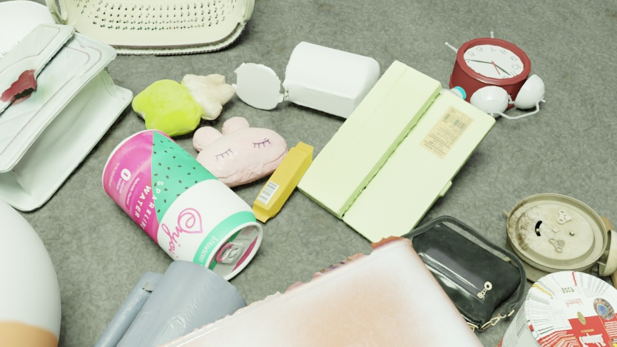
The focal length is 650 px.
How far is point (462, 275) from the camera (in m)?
0.609
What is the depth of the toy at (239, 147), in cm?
73.7
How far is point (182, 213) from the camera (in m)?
0.615
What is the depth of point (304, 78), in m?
0.749
